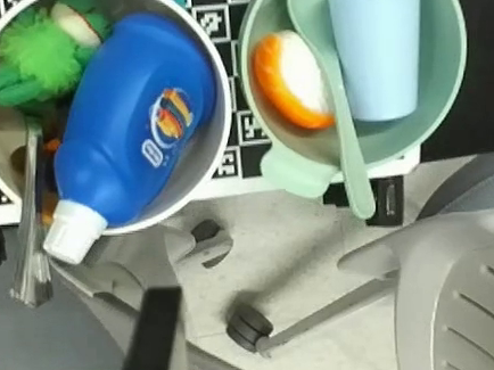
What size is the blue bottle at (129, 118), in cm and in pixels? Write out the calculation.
Real size ≈ 14.0 cm
Edge pixels: (44, 245), (187, 34)
Size in the image = √((187 − 44)² + (245 − 34)²) = 255 px
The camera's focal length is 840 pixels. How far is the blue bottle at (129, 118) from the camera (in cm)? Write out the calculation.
Distance = focal length × real size / size in the image = 840 × 14.0 / 255 = 46.1 cm
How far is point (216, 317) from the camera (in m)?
1.406
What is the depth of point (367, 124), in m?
0.543
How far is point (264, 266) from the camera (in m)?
1.393
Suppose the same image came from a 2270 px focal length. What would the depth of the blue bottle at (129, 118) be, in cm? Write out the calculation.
Distance = focal length × real size / size in the image = 2270 × 14.0 / 255 = 124.6 cm
